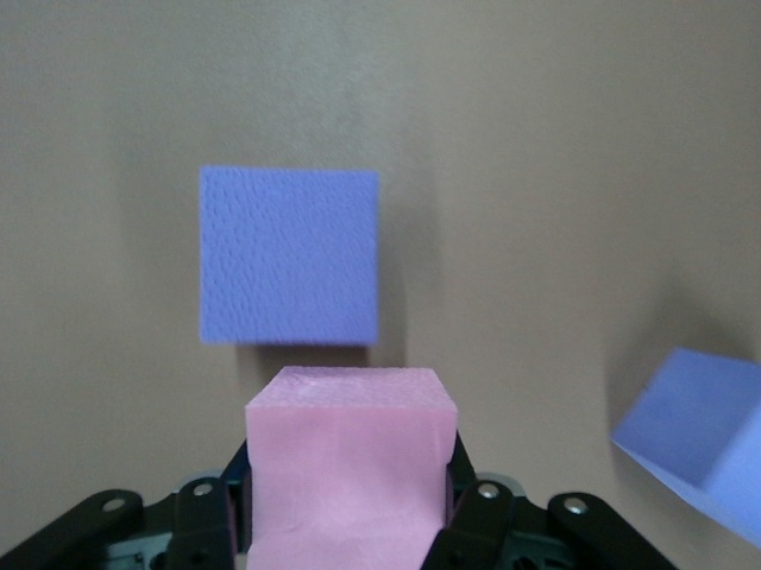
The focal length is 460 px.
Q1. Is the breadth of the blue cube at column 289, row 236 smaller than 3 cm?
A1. no

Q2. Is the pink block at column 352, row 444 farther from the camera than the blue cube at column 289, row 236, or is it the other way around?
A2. Measured from the camera, the farther of the pink block at column 352, row 444 and the blue cube at column 289, row 236 is the blue cube.

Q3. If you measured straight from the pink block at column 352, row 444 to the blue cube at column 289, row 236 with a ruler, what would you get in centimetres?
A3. A string stretched from the pink block at column 352, row 444 to the blue cube at column 289, row 236 would measure 7.1 cm.

